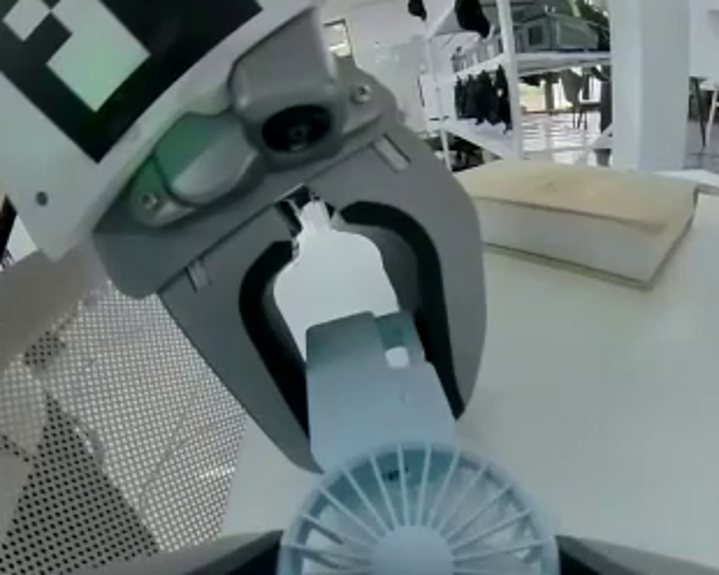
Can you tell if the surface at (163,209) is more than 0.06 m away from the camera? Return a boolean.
True

